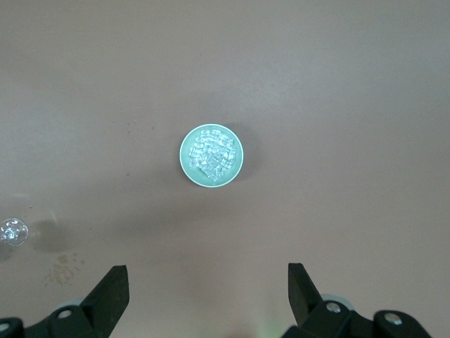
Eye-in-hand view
How long is a straight line from the fingertips to the ice seen at (211, 155) in cm? A rough figure will do.

44 cm.

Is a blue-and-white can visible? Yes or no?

No.

